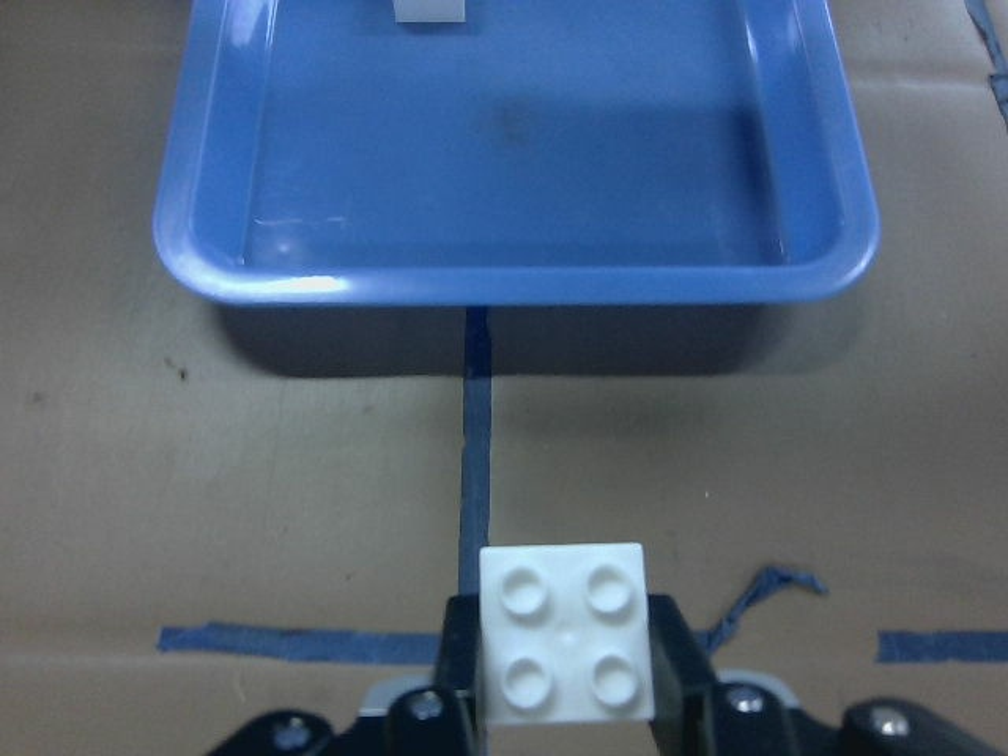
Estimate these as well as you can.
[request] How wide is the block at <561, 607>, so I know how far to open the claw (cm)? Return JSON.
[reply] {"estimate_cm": 3.1}
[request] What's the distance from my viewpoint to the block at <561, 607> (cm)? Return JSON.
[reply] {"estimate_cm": 14.1}
